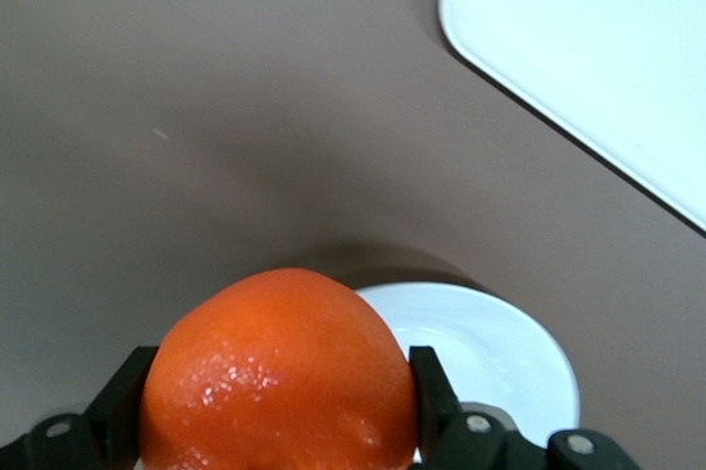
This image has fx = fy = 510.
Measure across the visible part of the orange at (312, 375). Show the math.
Real span ~ 6.9 cm
Opposite edges: (148, 375), (410, 375)
Apparent span = 410 - 148 = 262 px
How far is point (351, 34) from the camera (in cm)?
28.2
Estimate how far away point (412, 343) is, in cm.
33.4
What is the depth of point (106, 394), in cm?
12.5
